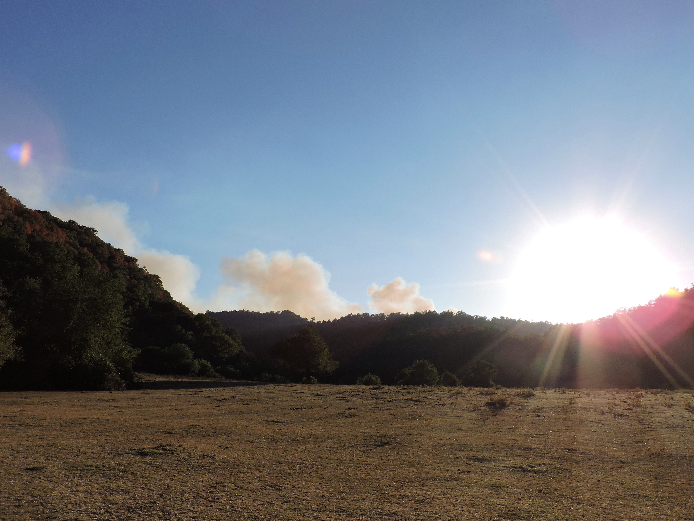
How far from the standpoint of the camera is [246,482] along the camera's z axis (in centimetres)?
700

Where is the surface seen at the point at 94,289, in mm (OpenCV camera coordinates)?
(-17855, 2085, 29521)

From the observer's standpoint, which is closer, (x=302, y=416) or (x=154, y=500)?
(x=154, y=500)

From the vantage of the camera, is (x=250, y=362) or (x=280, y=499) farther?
(x=250, y=362)

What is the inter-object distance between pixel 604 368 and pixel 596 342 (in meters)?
6.73

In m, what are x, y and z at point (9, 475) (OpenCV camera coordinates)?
(-5.43, 3.46, 6.67)

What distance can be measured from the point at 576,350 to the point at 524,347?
304 inches

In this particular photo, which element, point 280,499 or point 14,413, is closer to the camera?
point 280,499

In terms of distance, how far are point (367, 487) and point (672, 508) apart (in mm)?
4281

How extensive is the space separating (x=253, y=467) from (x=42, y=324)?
90.7 ft

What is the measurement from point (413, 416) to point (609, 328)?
52.5 metres

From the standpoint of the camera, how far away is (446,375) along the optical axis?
44.8m

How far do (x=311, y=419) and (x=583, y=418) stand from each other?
8.67 m

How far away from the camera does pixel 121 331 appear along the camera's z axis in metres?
43.1

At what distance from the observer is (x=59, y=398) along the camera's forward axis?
2060 centimetres

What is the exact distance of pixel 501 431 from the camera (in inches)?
461

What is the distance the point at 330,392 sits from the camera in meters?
23.9

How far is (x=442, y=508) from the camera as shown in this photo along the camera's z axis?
6005 mm

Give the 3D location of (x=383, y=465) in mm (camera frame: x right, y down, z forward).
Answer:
(708, 4003, 8309)

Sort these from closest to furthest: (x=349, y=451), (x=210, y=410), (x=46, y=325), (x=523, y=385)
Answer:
1. (x=349, y=451)
2. (x=210, y=410)
3. (x=46, y=325)
4. (x=523, y=385)

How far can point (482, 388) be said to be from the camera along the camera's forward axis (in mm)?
25238

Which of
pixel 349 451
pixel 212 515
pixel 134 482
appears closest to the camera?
pixel 212 515

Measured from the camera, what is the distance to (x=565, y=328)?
60985mm
